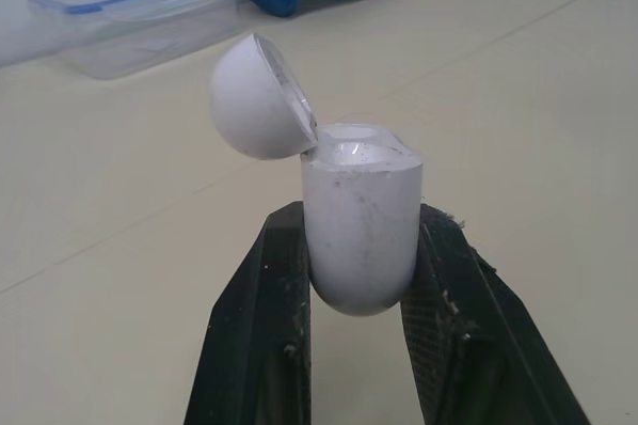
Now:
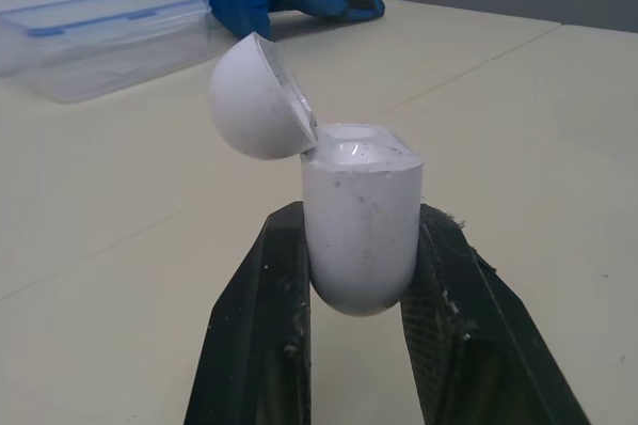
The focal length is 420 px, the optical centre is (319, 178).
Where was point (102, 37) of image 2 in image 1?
[137, 13]
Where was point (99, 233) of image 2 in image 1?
[149, 197]
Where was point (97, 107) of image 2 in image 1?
[135, 82]
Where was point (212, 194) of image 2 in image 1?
[252, 161]
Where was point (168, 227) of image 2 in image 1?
[212, 192]
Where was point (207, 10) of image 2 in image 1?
out of view
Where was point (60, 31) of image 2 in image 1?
[98, 8]
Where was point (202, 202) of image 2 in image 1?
[242, 168]
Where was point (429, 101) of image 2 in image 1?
[461, 69]
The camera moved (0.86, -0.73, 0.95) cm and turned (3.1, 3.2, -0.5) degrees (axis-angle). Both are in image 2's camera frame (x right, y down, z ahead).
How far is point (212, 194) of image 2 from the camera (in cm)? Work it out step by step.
In image 1: (252, 161)
Lens distortion: small
Corrected for the turn = (252, 161) rotated by (-3.1, -3.2, 0.5) degrees = (228, 183)
Parallax in x = 228 - 212 = 16 px
Pixels from centre = 228 - 319 = -91 px
Depth = (focal length * move right - pixels from centre * move ahead) / parallax = (420 * 0.86 - (-91) * 0.95) / 16 = (361.2 - (-86.45)) / 16 = 447.65 / 16 = 28.0 cm
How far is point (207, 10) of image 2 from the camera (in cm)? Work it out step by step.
In image 1: out of view, so can't triangulate
Estimated depth ~ 51.5 cm
